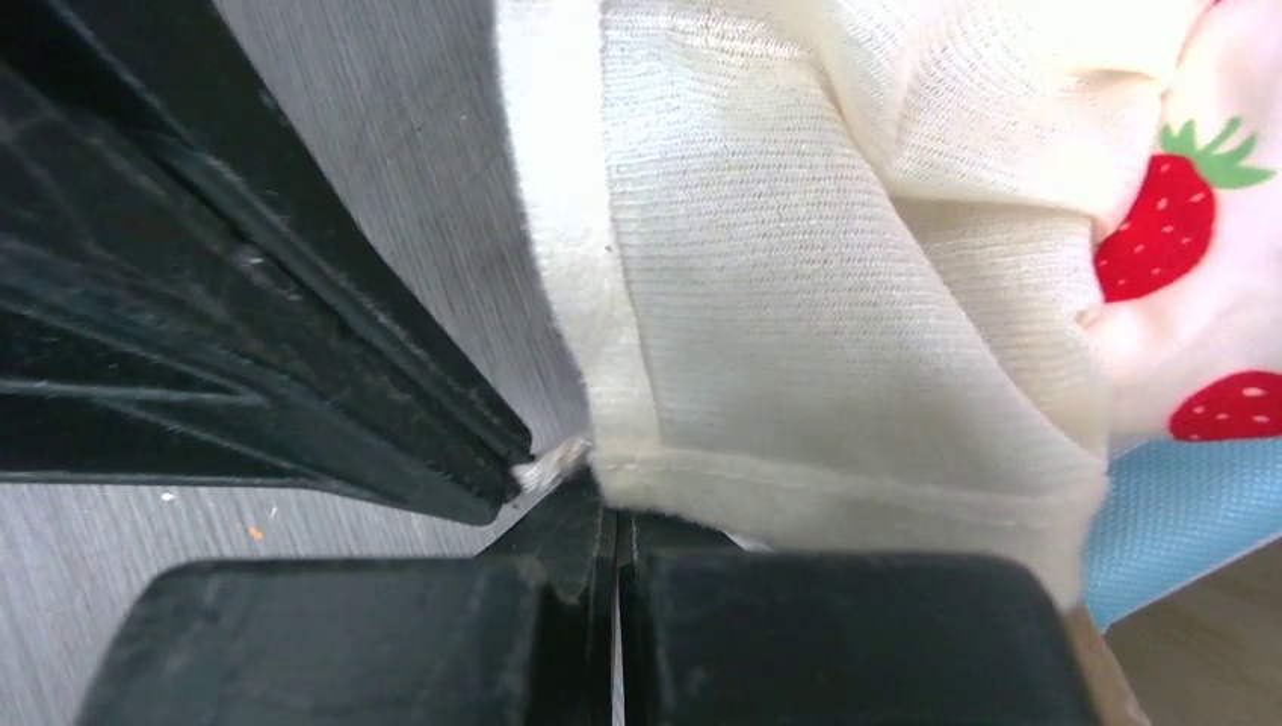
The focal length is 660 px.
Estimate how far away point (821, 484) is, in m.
0.077
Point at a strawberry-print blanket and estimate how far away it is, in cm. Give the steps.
Position in the image: (1186, 325)
Edges: (1184, 52), (1184, 440)
Apparent size = 440 - 52 = 388 px
Physical size ≈ 4.4 cm
Distance = focal length * physical size / apparent size = 660 * 4.4 / 388 = 7.5 cm
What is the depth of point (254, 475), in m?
0.095
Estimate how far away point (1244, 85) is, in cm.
6.5
